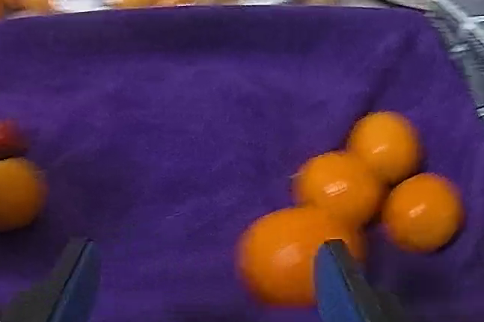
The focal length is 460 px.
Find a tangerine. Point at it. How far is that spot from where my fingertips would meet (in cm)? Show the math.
Where the fingertips would meet: pixel (210, 258), depth ≈ 12.9 cm
Tangerine: pixel (274, 254), depth ≈ 15.8 cm
Forward = object depth − fingertip depth = 15.8 − 12.9 = 2.9 cm
Right of the fingertips ≈ 2.3 cm
Down from the fingertips ≈ 0.7 cm
Total distance = √(forward² + right² + down²) = √(2.9² + 2.3² + 0.7²) = 3.8 cm
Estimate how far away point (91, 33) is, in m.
0.307
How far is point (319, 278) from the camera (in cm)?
10.8
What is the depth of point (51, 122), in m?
0.272
